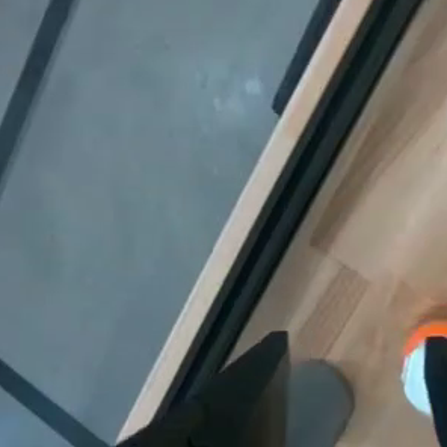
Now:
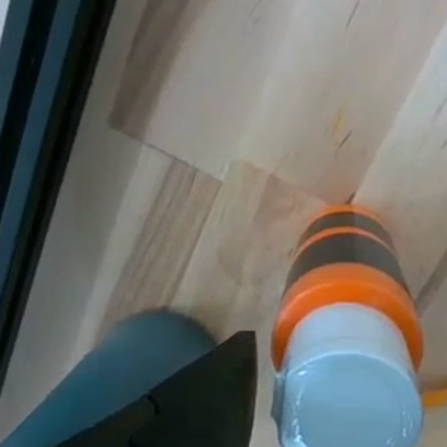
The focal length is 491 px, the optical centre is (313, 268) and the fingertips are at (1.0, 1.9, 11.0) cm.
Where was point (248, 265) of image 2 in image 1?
[380, 337]
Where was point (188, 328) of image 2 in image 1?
[334, 373]
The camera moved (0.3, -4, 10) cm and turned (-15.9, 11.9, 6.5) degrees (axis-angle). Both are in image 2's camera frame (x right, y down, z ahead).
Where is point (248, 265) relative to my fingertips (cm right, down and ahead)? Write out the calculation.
In image 1: (380, 337)
Lens distortion: small
Corrected for the turn = (380, 337) rotated by (15.9, -11.9, -6.5) degrees = (277, 197)
Disparity in y = 197 - 265 = -68 px
Pixels from centre = 197 - 268 = -71 px
Depth = (focal length * move down - pixels from centre * move ahead) / disparity = (491 * (-4) - (-71) * 10) / (-68) = (-1964 - (-710)) / (-68) = -1254 / (-68) = 18.4 cm
Right of the camera = (x - centre x) * depth / focal length = (248 - 313) * 18.4 / 491 = -2.4 cm
Down from the camera = (y - centre y) * depth / focal length = (265 - 268) * 18.4 / 491 = -0.1 cm
Offset = (right, down, depth) - fingertips = (-2.4, -0.1, 18.4) - (1.0, 1.9, 11.0) = (-3.4, -2.0, 7.4) cm
If I closed now, would that point be between the fingertips? no
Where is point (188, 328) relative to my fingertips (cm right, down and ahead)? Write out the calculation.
In image 1: (334, 373)
Lens distortion: small
Corrected for the turn = (334, 373) rotated by (15.9, -11.9, -6.5) degrees = (235, 238)
Disparity in y = 238 - 328 = -90 px
Pixels from centre = 238 - 268 = -30 px
Depth = (focal length * move down - pixels from centre * move ahead) / disparity = (491 * (-4) - (-30) * 10) / (-90) = (-1964 - (-300)) / (-90) = -1664 / (-90) = 18.5 cm
Right of the camera = (x - centre x) * depth / focal length = (188 - 313) * 18.5 / 491 = -4.7 cm
Down from the camera = (y - centre y) * depth / focal length = (328 - 268) * 18.5 / 491 = 2.3 cm
Offset = (right, down, depth) - fingertips = (-4.7, 2.3, 18.5) - (1.0, 1.9, 11.0) = (-5.7, 0.4, 7.5) cm
If I closed now, would that point be between the fingertips? no
